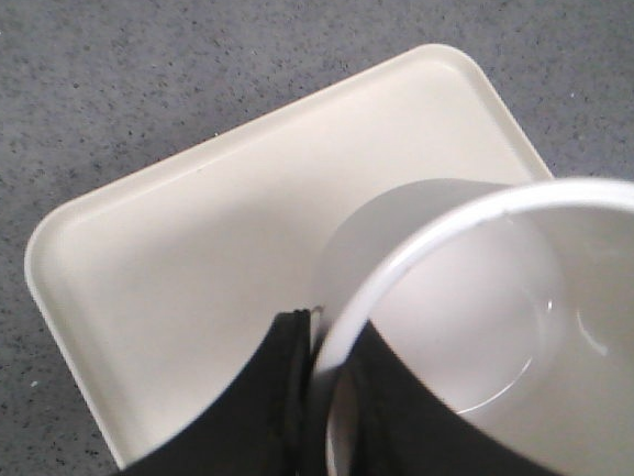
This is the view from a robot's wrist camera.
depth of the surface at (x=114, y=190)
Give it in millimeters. 298 millimeters
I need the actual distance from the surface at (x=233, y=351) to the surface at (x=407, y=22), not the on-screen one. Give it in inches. 10.1 inches
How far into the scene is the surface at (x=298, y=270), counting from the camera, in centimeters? 31.8 centimeters
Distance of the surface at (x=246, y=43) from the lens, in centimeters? 35.1 centimeters
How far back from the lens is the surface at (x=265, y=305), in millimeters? 309 millimeters
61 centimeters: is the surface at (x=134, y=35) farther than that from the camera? No
